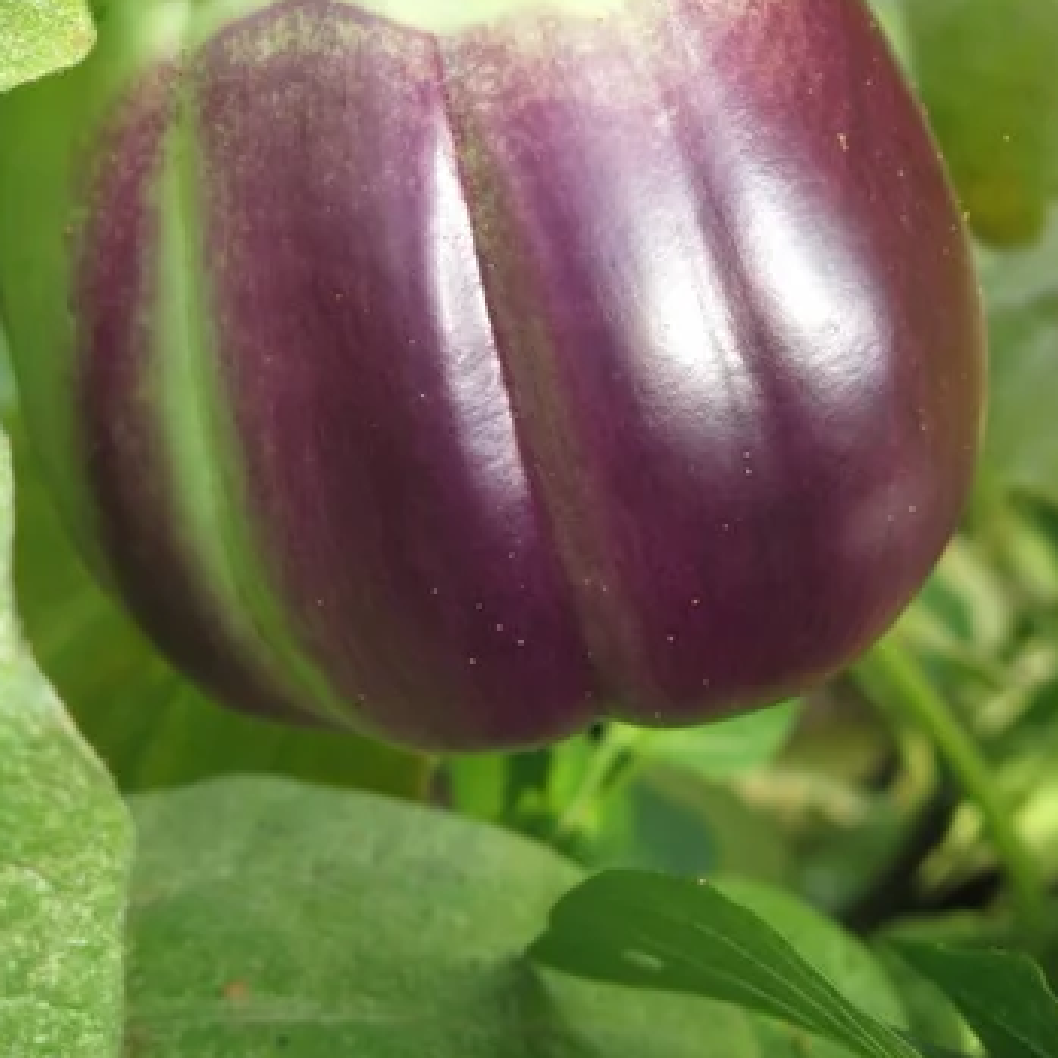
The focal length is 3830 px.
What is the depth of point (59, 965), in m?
0.36
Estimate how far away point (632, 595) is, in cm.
39.1
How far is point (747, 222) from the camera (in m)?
0.39
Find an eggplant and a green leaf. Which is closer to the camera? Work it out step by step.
Eggplant: pixel (495, 319), depth: about 38.4 cm
Green leaf: pixel (404, 1047), depth: about 45.6 cm
Compare the depths: 38.4 < 45.6
Answer: eggplant
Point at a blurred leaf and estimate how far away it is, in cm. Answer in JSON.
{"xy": [804, 998], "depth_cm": 41.4}
